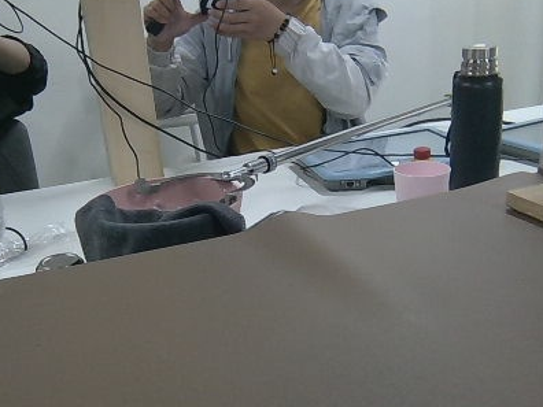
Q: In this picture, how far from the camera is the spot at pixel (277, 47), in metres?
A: 1.342 m
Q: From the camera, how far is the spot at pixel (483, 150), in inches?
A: 36.8 in
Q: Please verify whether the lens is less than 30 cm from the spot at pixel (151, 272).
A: no
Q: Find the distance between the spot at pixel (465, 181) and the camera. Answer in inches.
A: 37.7 in
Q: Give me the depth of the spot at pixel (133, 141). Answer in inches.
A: 45.9 in
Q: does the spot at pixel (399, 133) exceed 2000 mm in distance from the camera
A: no
